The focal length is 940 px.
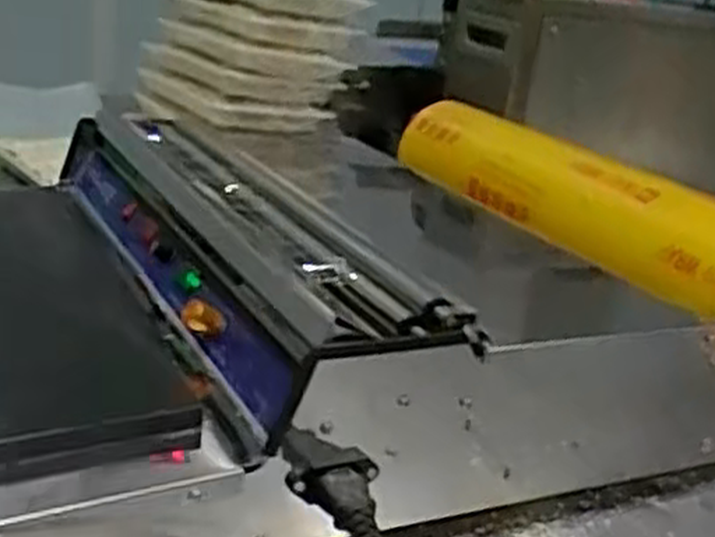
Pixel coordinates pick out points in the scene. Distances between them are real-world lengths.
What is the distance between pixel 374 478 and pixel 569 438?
0.199 m

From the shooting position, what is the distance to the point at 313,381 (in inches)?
17.25

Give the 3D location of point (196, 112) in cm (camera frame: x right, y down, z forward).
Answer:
(-17.7, -17.0, 101.8)

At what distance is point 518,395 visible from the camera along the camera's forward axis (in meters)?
0.587

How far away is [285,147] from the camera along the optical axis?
106.7cm

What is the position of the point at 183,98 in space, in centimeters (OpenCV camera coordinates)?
(-19.4, -18.9, 103.5)

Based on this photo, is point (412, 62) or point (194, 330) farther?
point (412, 62)

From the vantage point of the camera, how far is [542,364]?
572 millimetres

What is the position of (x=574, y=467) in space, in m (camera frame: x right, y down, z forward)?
(0.146, 0.134, 0.642)

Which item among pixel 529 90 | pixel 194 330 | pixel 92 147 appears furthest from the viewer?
pixel 529 90

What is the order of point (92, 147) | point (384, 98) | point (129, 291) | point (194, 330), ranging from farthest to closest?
point (384, 98) > point (92, 147) > point (129, 291) > point (194, 330)

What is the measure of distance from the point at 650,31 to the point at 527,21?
0.572ft

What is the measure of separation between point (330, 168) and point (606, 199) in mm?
358

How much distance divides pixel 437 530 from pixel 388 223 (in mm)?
831

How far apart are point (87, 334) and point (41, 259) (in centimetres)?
7.1

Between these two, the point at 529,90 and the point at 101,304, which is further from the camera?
the point at 529,90

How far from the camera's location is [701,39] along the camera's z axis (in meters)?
1.178

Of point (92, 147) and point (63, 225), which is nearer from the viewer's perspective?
point (63, 225)

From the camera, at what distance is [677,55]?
1.181 m

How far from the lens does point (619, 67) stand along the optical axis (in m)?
1.158

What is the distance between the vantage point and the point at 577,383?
0.596m

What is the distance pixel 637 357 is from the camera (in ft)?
1.956

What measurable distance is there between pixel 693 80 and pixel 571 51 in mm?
219
